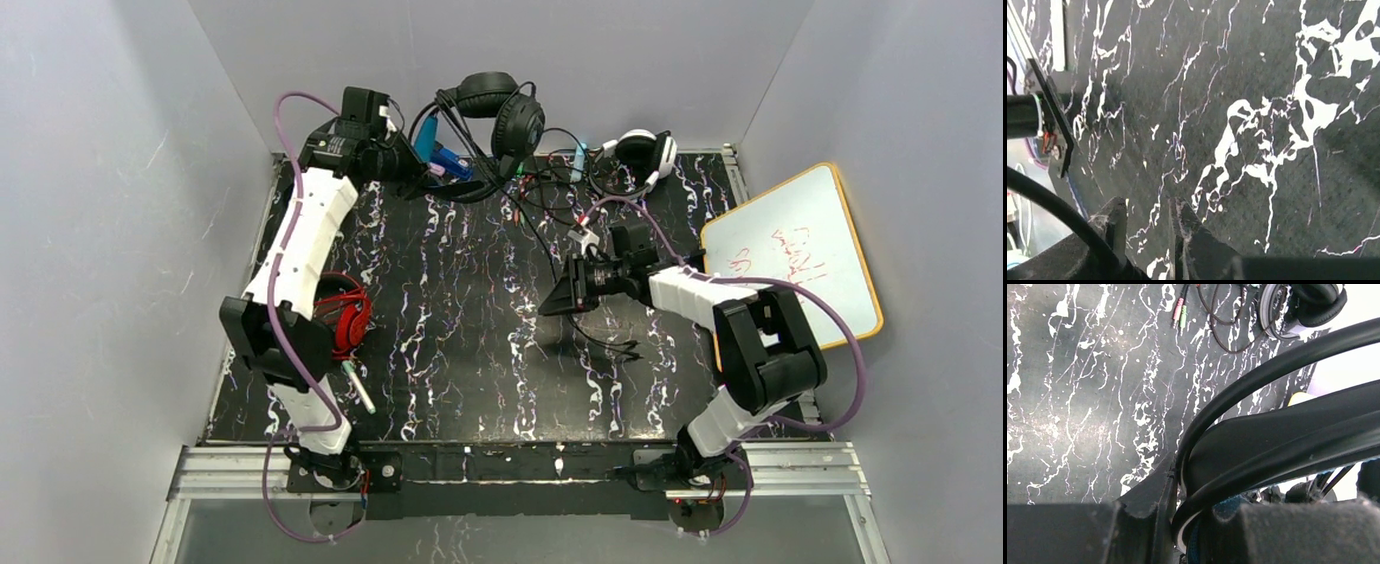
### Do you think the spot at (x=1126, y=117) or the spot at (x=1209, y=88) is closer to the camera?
the spot at (x=1209, y=88)

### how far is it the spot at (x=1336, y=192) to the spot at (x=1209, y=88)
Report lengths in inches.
4.2 inches

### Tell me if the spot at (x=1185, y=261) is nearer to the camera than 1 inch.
no

